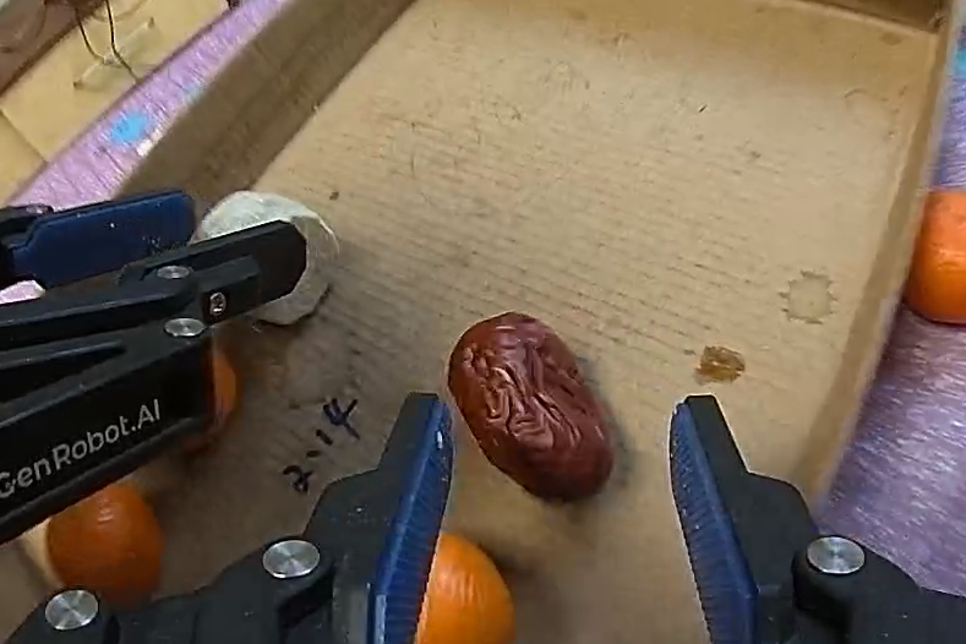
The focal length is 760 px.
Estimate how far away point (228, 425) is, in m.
0.19
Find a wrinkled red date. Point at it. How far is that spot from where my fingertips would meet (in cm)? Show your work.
Where the fingertips would meet: at (561, 429), depth ≈ 12.9 cm
Wrinkled red date: at (518, 386), depth ≈ 15.4 cm
Ahead = object depth − fingertip depth = 15.4 − 12.9 = 2.5 cm
Right of the fingertips ≈ -0.9 cm
Down from the fingertips ≈ -0.2 cm
Straight-line distance = √(ahead² + right² + down²) = √(2.5² + (-0.9)² + (-0.2)²) = 2.7 cm
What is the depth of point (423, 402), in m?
0.12
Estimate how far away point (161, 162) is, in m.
0.22
